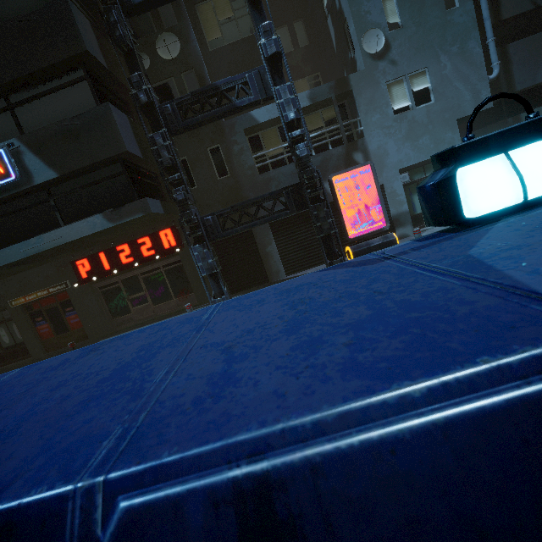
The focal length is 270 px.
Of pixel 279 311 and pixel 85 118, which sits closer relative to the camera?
pixel 279 311

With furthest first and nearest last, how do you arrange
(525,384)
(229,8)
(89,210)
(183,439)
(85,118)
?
(229,8), (89,210), (85,118), (183,439), (525,384)

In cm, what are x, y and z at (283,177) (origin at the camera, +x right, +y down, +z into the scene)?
(52, -396, 1148)

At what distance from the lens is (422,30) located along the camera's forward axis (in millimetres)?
10531

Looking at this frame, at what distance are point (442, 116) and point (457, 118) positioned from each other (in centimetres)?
62

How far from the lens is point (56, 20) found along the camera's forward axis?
26.2 feet

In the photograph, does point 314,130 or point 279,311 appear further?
point 314,130

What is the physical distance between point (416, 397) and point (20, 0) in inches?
546

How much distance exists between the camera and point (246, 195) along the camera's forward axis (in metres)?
11.6

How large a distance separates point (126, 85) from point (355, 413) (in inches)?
530

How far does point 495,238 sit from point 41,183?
11.6 m

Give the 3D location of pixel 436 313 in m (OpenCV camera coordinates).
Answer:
(0.41, 0.11, 0.67)

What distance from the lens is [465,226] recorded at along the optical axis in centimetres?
144

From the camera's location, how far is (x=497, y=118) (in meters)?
13.3

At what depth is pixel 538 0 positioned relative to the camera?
1162cm

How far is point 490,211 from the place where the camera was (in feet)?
4.37

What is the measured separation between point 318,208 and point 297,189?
1.04 metres

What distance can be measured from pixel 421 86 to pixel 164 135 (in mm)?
10174

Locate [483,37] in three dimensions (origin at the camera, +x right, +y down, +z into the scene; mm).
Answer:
(9953, -10903, 12664)

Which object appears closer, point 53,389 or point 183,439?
point 183,439

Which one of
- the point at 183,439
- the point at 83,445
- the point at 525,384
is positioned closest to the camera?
the point at 525,384

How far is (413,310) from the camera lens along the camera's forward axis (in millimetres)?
728

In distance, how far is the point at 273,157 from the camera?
484 inches
